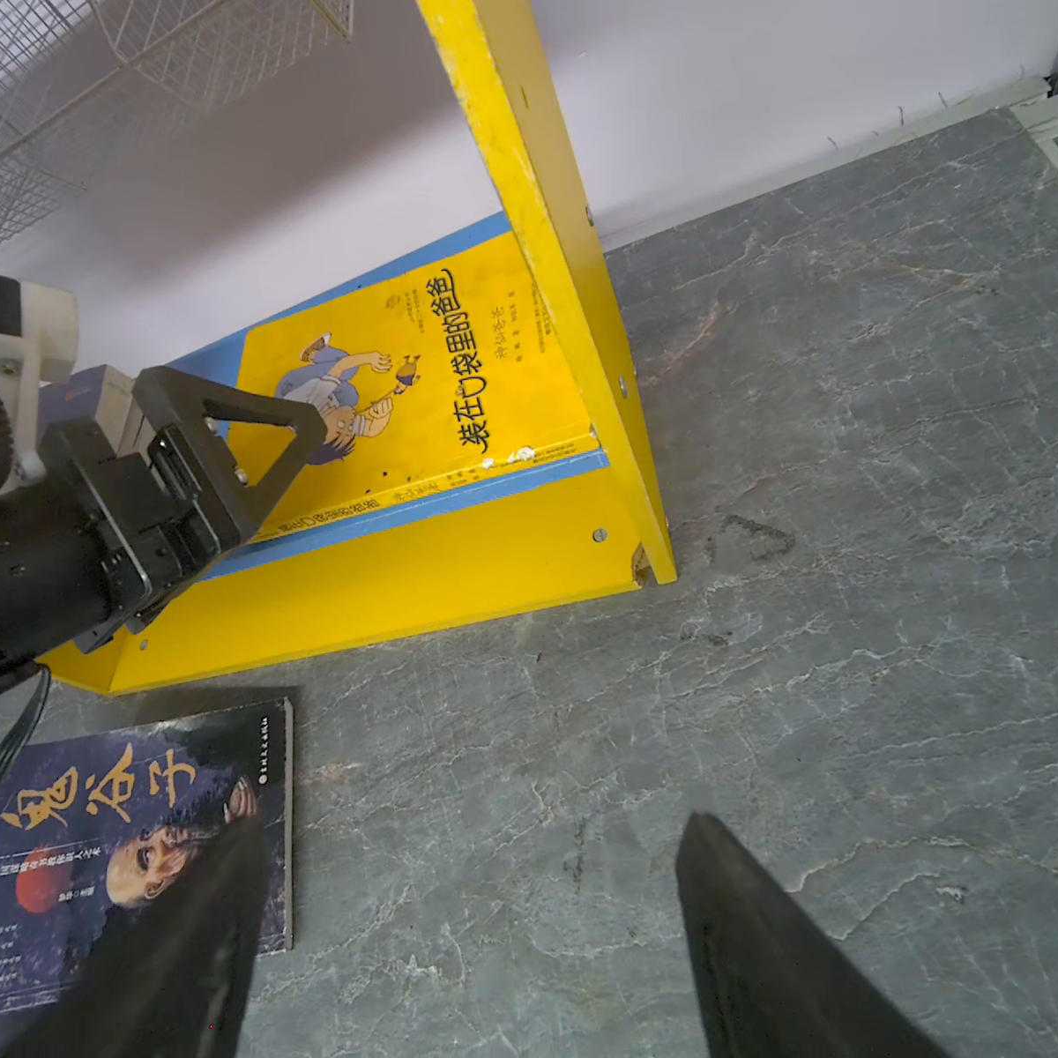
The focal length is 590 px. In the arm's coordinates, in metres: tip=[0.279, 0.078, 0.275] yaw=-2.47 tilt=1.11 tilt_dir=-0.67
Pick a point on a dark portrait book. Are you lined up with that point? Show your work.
Dark portrait book: pixel (128, 844)
Spot straight below the gripper: (692, 906)
Offset right in the image ≈ -0.348 m
Offset up in the image ≈ 0.041 m
Image right, in the arm's axes = (cos(yaw), sin(yaw)) = (cos(-2.47), sin(-2.47)) = (-0.783, -0.622)
Image up, in the arm's axes = (-sin(yaw), cos(yaw)) = (0.622, -0.783)
Move = offset right × image right + offset up × image up = -0.348 × (-0.783, -0.622) + 0.041 × (0.622, -0.783) = (0.298, 0.184) m
Goal = tip + move = (0.279, 0.078) + (0.298, 0.184) = (0.577, 0.262) m
Distance to move = √(0.298² + 0.184²) = 0.350 m
Lined up (within 0.02 m)? 0.350 ≥ 0.02, so no
